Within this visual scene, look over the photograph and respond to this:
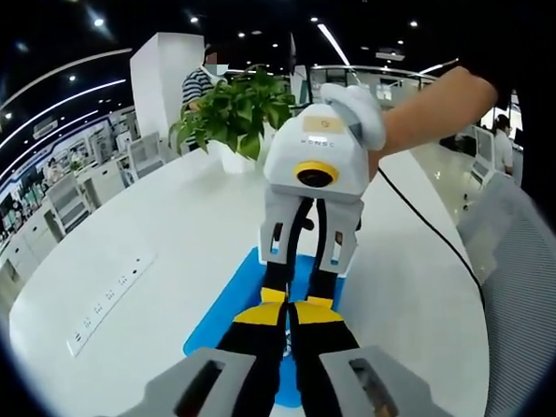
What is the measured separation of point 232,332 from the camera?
0.227 feet

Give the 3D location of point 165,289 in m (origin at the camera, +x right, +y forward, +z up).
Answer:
(-0.183, 0.262, -0.129)

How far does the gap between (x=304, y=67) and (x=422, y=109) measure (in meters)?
2.157

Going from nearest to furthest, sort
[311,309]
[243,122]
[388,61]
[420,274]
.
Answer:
1. [311,309]
2. [420,274]
3. [243,122]
4. [388,61]

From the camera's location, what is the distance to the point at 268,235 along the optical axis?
165 millimetres

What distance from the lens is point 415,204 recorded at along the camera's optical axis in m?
0.385

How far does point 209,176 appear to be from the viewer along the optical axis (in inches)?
26.22

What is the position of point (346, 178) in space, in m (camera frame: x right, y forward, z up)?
(0.044, 0.121, 0.020)

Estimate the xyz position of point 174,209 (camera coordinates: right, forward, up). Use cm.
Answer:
(-28.2, 48.4, -0.3)

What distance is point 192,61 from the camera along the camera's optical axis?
7.978ft

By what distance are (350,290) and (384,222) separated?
0.179m

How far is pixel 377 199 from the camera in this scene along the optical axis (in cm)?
42.0

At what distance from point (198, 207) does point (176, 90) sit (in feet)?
9.852

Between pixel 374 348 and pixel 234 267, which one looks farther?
pixel 234 267

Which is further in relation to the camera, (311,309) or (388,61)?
(388,61)

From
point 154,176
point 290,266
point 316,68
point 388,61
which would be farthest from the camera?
point 316,68

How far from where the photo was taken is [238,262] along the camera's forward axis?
30.7cm

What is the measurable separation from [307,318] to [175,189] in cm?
65.2

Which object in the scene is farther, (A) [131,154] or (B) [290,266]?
(A) [131,154]

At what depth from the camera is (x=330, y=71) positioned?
4.937m

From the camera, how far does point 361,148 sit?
10.9cm

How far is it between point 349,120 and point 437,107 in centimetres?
15.7

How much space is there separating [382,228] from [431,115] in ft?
0.754
